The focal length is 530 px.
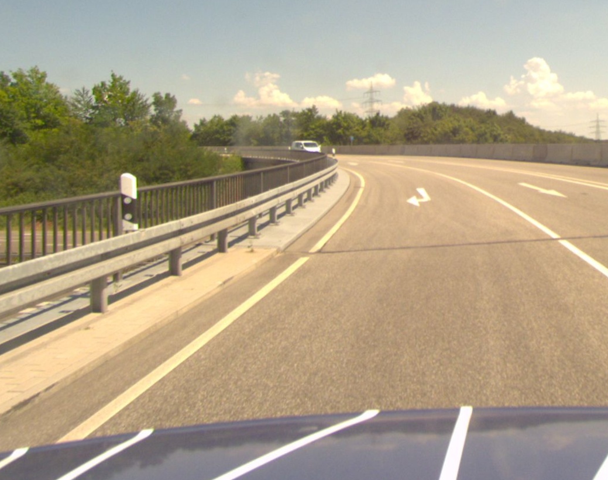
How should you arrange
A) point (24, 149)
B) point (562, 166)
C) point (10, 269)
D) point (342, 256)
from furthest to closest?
point (24, 149), point (562, 166), point (342, 256), point (10, 269)

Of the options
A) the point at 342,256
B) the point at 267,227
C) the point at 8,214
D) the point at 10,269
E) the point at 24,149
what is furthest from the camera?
the point at 24,149

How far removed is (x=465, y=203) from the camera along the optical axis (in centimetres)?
1378

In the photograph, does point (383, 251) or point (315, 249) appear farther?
point (315, 249)

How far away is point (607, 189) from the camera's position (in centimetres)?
1426

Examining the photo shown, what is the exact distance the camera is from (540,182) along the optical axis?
1810 cm

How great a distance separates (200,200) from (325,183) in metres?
8.82

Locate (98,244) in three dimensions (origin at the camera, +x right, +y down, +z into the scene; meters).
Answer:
(-1.95, -0.02, 6.41)

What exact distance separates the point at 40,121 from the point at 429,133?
45.9m

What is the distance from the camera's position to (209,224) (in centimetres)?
750

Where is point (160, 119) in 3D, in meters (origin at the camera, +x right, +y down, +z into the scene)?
(-16.05, -14.62, 70.09)

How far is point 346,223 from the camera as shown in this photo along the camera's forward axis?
12.1 metres

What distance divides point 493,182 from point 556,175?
363 cm

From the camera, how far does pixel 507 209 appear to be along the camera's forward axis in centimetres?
1196

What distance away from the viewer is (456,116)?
6474cm

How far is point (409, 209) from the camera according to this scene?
1361 centimetres

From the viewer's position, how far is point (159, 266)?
6437 millimetres

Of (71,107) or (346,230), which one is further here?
(71,107)

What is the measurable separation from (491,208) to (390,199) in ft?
13.4

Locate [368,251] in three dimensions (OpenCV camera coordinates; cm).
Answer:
(109, 22, 879)

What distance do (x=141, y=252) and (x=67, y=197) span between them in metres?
63.1

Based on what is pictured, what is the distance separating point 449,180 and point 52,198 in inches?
2071

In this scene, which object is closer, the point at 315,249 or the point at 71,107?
the point at 315,249
